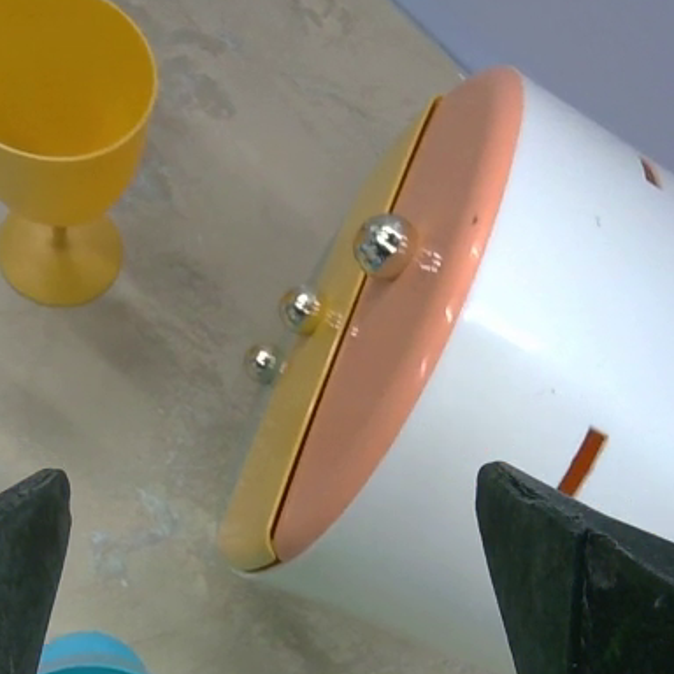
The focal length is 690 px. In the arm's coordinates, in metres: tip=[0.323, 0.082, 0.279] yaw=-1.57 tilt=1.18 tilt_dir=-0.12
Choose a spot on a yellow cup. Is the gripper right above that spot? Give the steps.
Yellow cup: at (46, 67)
Where the gripper would land: (141, 548)
Offset right in the image ≈ -0.067 m
Offset up in the image ≈ 0.205 m
Image right, in the arm's axes = (cos(yaw), sin(yaw)) = (cos(-1.57), sin(-1.57)) = (0.001, -1.000)
Image up, in the arm's axes = (-sin(yaw), cos(yaw)) = (1.000, 0.001)
Move = offset right × image right + offset up × image up = -0.067 × (0.001, -1.000) + 0.205 × (1.000, 0.001) = (0.205, 0.067) m
Goal = tip + move = (0.323, 0.082) + (0.205, 0.067) = (0.528, 0.149) m
Length of the move = √(0.205² + 0.067²) = 0.216 m
Lined up (within 0.02 m)? 0.216 ≥ 0.02, so no
